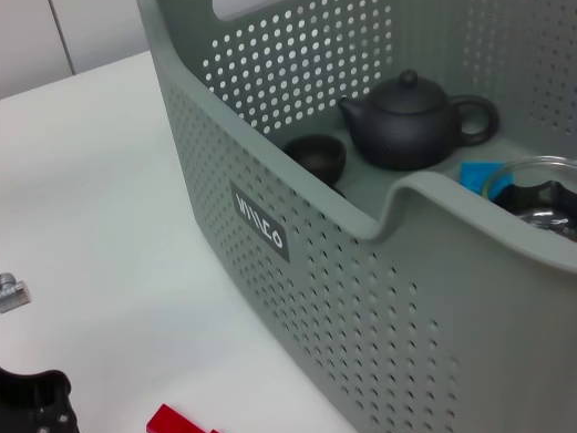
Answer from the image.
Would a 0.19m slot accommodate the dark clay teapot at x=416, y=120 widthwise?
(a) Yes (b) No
a
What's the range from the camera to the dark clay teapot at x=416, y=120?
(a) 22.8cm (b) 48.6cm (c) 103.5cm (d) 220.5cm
b
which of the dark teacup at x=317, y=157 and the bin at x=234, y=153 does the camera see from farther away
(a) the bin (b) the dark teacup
b
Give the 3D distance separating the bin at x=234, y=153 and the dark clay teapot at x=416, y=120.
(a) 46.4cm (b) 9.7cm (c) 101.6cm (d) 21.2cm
d
